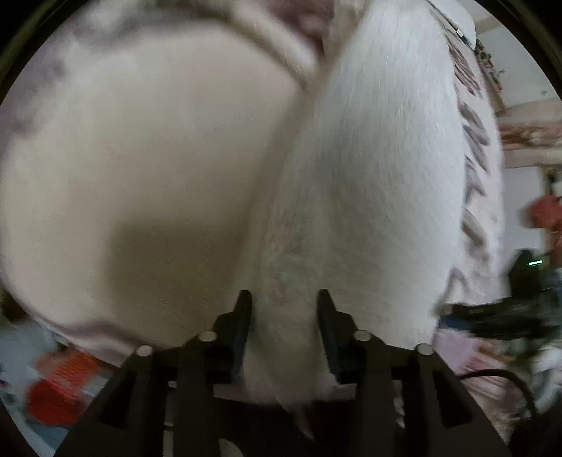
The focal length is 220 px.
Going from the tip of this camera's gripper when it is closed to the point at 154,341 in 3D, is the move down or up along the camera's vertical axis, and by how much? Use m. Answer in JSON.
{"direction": "down", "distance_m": 0.039}

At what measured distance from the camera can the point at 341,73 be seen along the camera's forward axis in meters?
0.135

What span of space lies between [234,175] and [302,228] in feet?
0.189

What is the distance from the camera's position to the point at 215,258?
0.139 metres

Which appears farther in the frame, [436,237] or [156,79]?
[436,237]

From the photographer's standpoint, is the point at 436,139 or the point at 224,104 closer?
the point at 224,104

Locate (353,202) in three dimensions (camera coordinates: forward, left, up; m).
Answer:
(0.143, -0.048, 0.026)

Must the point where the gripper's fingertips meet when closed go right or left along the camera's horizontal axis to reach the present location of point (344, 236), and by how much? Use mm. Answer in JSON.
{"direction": "right", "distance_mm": 41}

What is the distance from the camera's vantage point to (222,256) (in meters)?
0.140

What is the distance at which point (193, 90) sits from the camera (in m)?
0.124

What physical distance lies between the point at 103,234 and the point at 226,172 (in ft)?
0.325

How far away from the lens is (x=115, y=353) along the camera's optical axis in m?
0.113

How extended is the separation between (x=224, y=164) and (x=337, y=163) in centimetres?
7.6

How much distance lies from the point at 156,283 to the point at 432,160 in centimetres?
25.9

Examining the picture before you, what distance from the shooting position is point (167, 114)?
0.393 ft

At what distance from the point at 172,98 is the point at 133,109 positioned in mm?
31

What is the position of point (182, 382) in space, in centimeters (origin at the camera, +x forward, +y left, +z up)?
(4.9, 3.1, -4.3)

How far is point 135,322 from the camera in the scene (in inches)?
4.66

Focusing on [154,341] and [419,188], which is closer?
[154,341]

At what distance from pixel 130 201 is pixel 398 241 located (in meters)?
0.201

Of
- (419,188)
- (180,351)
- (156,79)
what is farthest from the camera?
(419,188)

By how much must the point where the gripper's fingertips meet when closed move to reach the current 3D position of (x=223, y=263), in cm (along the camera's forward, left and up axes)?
(1.0, 4.0, 1.9)

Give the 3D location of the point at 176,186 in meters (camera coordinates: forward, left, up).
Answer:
(0.125, 0.070, 0.035)

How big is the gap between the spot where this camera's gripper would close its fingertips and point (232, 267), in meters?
0.040

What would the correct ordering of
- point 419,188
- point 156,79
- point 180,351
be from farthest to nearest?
1. point 419,188
2. point 156,79
3. point 180,351

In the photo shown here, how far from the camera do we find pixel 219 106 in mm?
131

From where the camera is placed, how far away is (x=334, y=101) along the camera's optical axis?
0.135m
